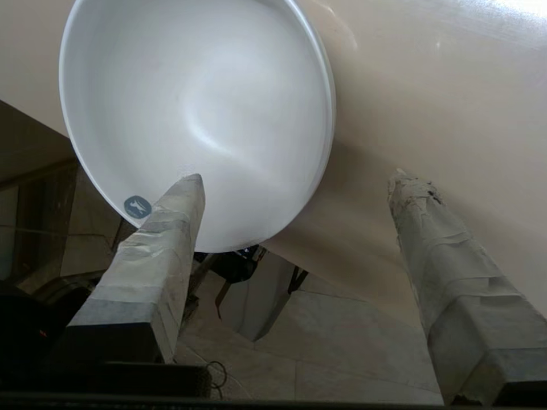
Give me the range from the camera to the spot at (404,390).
139.1cm.

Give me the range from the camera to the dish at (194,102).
16.5cm.

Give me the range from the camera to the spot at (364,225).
19.7cm.

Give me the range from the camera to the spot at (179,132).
16.8cm.

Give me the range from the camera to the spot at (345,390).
148.3cm.

